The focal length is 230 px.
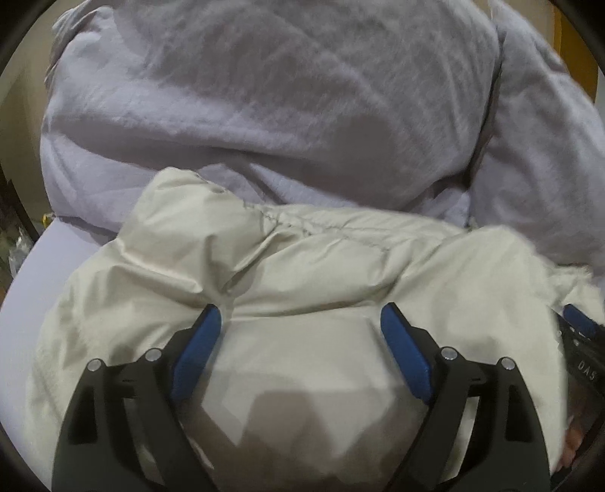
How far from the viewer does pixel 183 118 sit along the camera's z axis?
5.28 inches

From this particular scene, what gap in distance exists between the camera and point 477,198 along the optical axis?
0.639 ft

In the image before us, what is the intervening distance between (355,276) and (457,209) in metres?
0.160

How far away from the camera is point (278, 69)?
0.112 m

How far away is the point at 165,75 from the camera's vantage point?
0.384 feet

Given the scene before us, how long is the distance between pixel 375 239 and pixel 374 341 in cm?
6.3

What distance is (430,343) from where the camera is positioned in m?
0.076

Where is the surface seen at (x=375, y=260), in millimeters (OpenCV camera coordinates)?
(42, 9, 125)

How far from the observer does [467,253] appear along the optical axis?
13.2cm

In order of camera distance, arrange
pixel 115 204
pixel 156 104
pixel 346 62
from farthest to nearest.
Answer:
pixel 115 204, pixel 156 104, pixel 346 62

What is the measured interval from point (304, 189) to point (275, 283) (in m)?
0.082

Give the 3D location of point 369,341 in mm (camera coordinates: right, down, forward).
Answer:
(36, 50, 109)

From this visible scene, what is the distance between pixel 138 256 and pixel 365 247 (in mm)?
137

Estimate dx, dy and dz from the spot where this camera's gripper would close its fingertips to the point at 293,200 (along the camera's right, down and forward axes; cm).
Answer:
(-0.6, -6.8, 4.1)

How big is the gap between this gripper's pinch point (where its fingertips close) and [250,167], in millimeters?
101

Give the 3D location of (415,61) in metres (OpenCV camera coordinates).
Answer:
(0.074, -0.118, 0.101)

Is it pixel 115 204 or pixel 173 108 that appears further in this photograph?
pixel 115 204

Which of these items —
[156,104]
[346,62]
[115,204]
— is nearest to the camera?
[346,62]

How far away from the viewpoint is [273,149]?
0.480ft

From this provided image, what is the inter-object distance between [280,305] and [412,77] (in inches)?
6.40

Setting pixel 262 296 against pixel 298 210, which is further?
pixel 298 210

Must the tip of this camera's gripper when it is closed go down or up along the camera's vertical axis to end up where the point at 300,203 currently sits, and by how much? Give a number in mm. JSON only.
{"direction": "up", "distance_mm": 66}

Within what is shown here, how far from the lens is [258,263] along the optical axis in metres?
0.125

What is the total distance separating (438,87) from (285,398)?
0.208 m

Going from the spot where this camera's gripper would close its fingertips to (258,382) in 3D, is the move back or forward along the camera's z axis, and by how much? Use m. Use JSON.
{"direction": "back", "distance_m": 0.037}

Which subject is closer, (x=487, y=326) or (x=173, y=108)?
(x=487, y=326)

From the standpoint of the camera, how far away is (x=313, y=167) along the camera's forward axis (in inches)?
6.16
